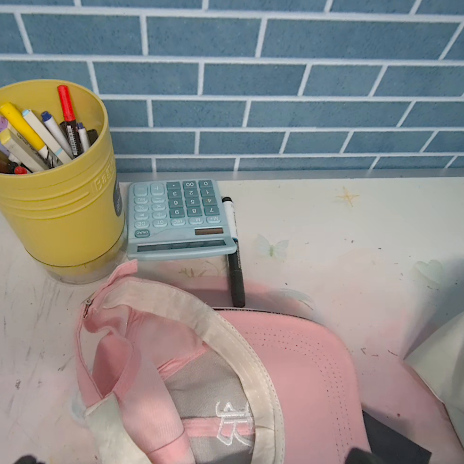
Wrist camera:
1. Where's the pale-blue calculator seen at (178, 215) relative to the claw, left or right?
left
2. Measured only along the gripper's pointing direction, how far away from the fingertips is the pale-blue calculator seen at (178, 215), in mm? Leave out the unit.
312
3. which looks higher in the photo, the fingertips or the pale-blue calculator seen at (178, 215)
the pale-blue calculator seen at (178, 215)
